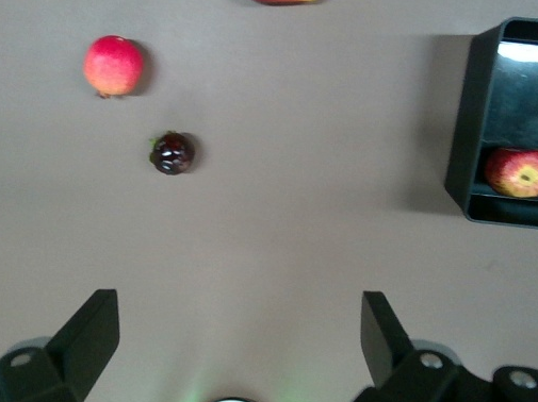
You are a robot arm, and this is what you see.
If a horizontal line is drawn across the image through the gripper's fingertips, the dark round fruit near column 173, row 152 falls above it.
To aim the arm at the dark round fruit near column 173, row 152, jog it 12cm to the left and 3cm up.
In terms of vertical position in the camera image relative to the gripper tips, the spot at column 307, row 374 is further down.
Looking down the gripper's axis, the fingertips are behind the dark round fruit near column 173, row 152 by 41cm.
